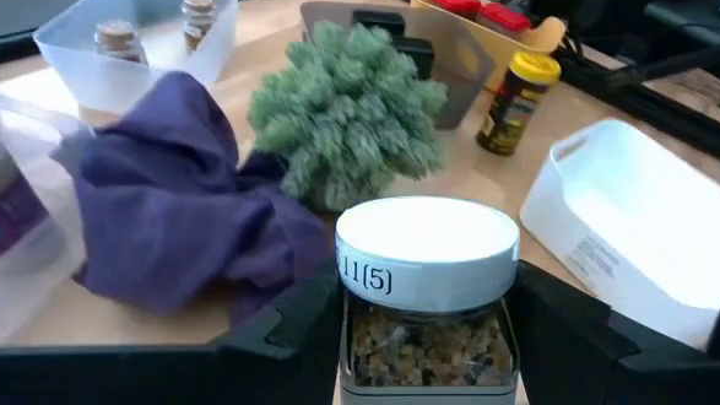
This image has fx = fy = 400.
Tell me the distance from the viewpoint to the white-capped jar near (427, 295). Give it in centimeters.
roughly 7.9 cm
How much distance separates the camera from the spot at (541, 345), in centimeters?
roughly 7.6 cm
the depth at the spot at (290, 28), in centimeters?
roughly 58.2 cm
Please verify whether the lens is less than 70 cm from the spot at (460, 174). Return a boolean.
true
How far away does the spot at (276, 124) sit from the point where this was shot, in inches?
roughly 10.9 in
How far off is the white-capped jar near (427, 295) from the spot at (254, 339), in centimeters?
roughly 3.4 cm
